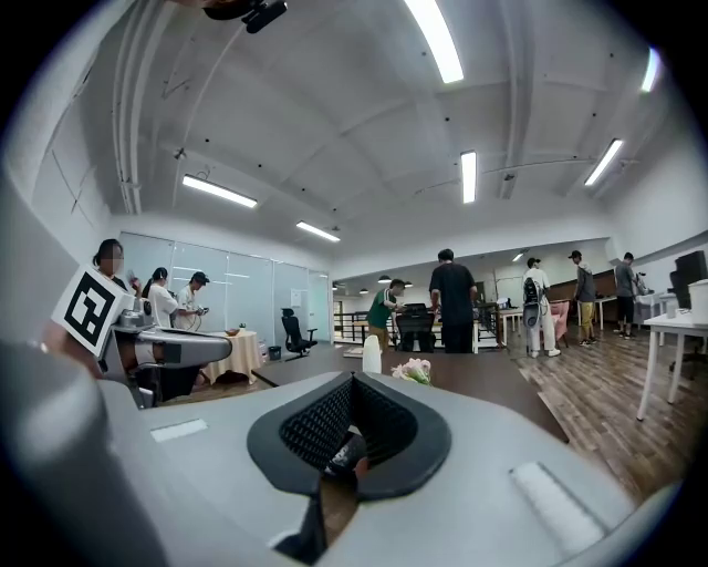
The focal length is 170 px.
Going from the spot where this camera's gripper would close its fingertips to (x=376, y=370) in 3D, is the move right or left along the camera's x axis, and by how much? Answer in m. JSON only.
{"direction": "right", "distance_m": 0.092}

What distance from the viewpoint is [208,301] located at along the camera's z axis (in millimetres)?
2460

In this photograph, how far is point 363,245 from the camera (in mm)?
4771

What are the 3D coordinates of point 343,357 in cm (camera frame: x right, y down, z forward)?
(-7.2, 46.8, 106.3)

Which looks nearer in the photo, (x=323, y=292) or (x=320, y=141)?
(x=320, y=141)

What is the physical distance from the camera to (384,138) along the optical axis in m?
2.135

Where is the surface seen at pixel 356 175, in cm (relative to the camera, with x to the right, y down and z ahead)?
(4.8, -217.5, 291.2)

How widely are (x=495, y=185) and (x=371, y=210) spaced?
2.961m

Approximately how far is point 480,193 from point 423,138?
1.947 m

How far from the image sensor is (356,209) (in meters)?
3.984

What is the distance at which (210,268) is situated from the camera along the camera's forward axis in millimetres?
2567

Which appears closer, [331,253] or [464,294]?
[464,294]

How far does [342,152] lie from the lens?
2.368m

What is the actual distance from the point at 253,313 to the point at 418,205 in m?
4.553

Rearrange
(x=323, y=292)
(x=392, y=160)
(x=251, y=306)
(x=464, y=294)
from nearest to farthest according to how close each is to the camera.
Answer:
(x=464, y=294), (x=392, y=160), (x=251, y=306), (x=323, y=292)

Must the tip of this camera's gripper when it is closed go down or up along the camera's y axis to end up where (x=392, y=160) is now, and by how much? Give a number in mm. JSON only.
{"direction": "up", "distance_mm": 2338}

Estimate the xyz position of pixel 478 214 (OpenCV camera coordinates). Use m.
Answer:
(2.817, -1.648, 3.109)

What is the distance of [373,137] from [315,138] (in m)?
0.902

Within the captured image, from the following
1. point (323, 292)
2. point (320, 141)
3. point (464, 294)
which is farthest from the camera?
point (323, 292)

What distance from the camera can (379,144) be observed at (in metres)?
2.237

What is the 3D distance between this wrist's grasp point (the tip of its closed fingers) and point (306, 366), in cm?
91.3

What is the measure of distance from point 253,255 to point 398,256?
344.8cm

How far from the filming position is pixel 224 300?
2.700m

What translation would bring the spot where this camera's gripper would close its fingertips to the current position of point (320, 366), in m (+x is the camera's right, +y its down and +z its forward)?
(-0.188, 0.401, 0.791)

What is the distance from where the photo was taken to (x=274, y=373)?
74.1 centimetres

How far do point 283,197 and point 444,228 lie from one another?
11.955 ft

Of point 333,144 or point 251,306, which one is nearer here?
point 333,144
